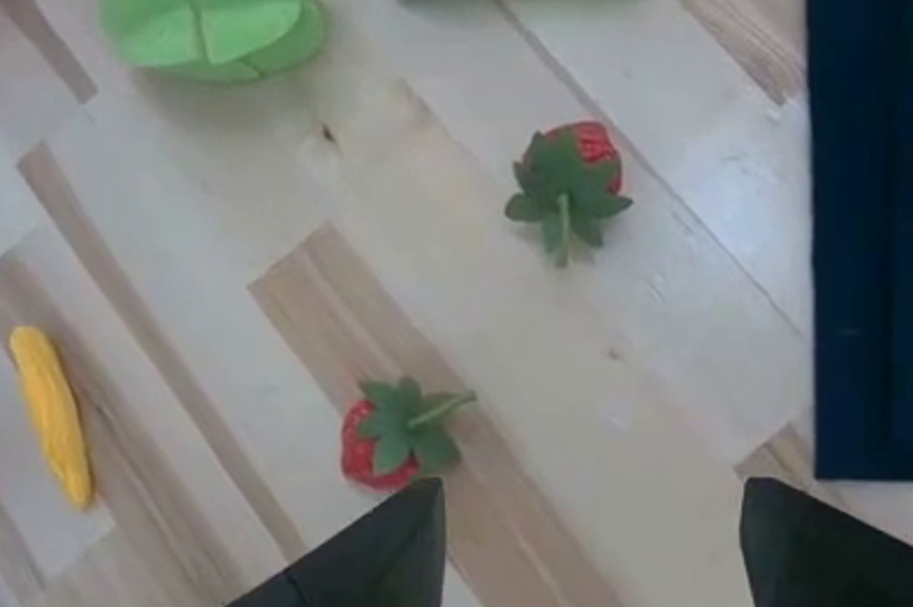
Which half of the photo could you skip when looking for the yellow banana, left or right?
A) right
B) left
A
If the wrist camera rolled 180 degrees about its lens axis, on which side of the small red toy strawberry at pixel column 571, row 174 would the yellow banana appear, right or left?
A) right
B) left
A
